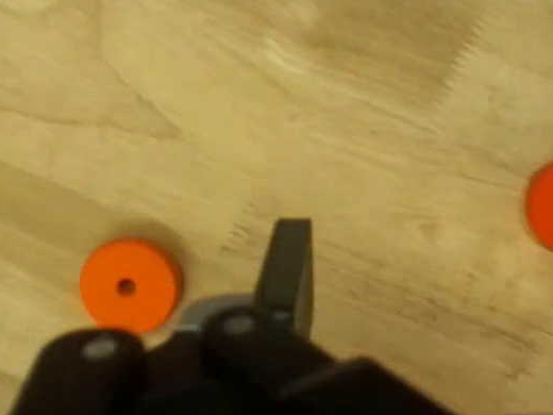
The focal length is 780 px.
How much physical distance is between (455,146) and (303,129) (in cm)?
5.9

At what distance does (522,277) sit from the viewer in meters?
0.30

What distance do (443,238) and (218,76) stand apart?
4.21 inches

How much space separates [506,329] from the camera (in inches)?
12.10

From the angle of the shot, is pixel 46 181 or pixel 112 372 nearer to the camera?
pixel 112 372

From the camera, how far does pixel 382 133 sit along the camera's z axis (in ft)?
0.97

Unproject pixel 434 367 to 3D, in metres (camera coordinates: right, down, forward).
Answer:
(0.064, 0.064, 0.312)

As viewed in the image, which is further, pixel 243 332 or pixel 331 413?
pixel 243 332

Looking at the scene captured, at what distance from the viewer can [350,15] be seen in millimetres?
287

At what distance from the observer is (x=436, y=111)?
0.29 m

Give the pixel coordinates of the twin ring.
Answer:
[130, 285]

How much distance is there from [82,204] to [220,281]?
0.194ft

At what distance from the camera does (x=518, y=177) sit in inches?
11.63

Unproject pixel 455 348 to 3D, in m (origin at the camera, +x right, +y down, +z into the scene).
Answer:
(0.072, 0.056, 0.310)

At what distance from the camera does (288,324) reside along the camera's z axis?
0.402 feet

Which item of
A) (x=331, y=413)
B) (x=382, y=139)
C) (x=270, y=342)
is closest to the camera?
(x=331, y=413)

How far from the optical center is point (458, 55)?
28.8 cm
